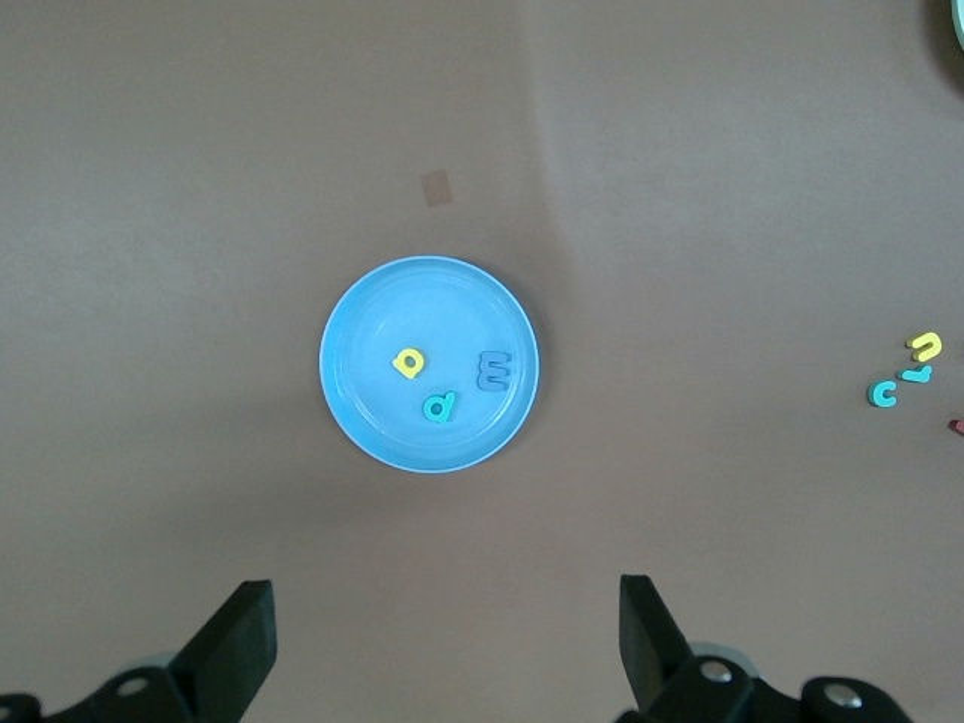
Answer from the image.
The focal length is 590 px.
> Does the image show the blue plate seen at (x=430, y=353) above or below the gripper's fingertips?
above
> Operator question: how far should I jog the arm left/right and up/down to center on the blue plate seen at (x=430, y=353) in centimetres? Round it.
left by 4 centimetres and up by 4 centimetres
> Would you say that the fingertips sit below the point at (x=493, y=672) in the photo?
no
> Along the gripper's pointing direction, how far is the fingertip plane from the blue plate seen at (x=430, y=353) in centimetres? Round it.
38 centimetres
